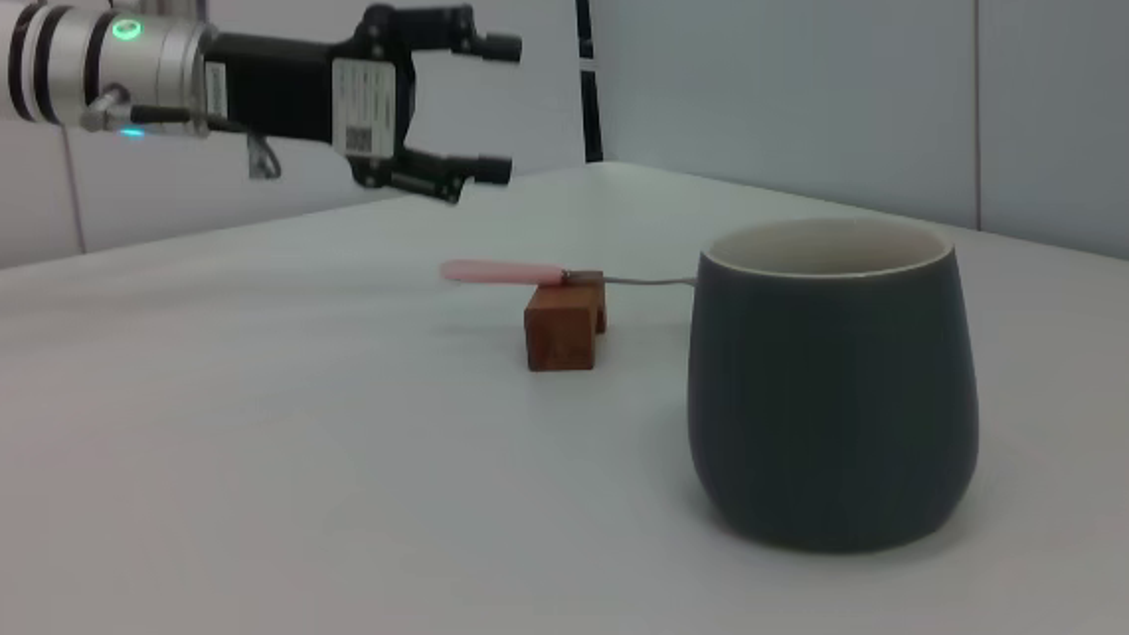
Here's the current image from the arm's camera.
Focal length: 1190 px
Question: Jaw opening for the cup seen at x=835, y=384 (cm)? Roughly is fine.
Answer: I'd estimate 9cm.

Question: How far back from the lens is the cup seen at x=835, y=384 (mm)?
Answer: It's roughly 365mm from the lens.

